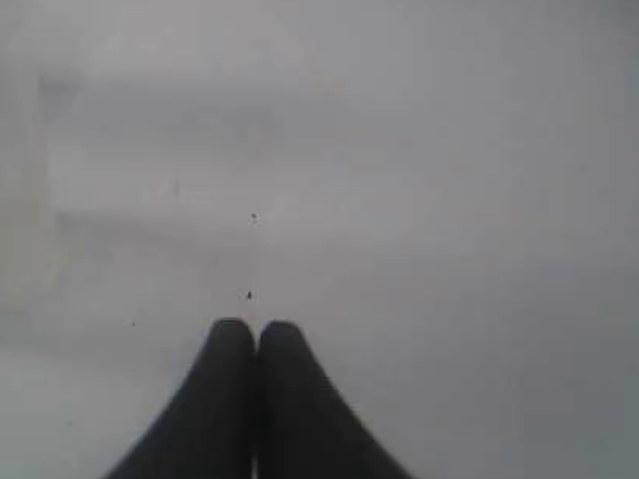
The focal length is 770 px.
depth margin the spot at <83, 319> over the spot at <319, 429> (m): 0.240
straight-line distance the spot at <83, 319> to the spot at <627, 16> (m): 0.499
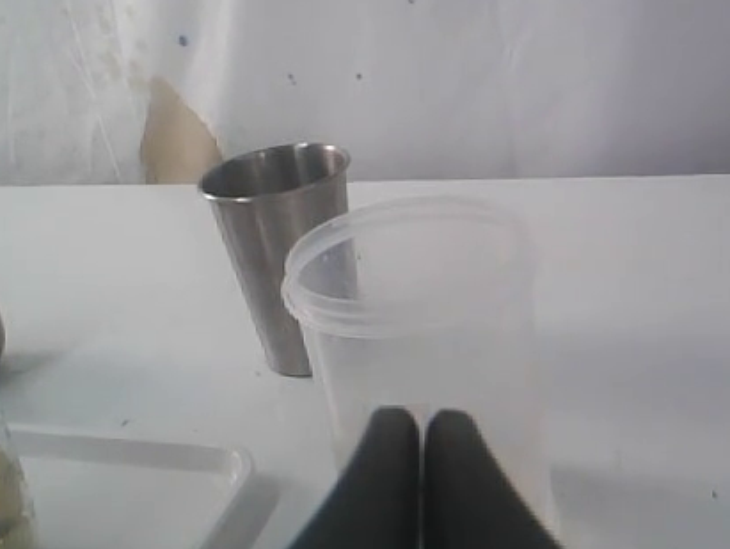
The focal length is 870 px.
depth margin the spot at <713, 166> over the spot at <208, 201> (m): 0.270
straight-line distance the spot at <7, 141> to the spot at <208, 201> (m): 0.660
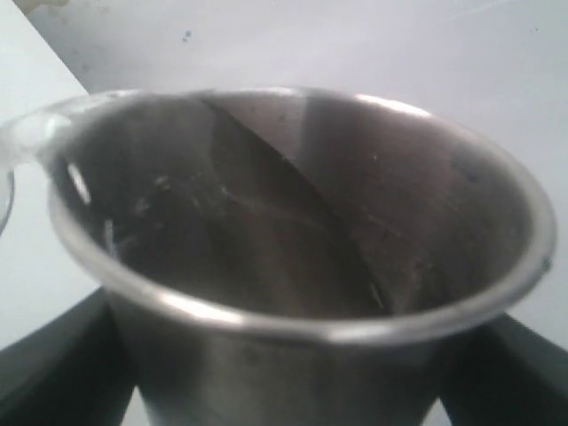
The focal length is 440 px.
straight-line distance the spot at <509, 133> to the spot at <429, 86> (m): 0.088
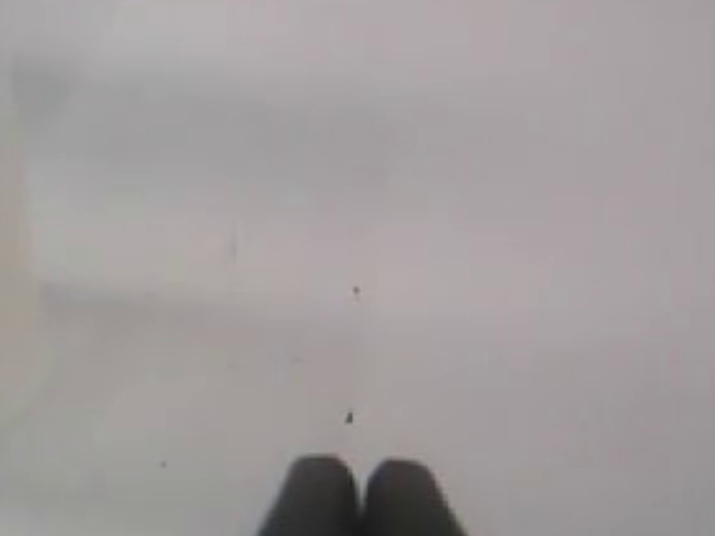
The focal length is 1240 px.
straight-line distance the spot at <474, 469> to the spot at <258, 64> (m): 0.239
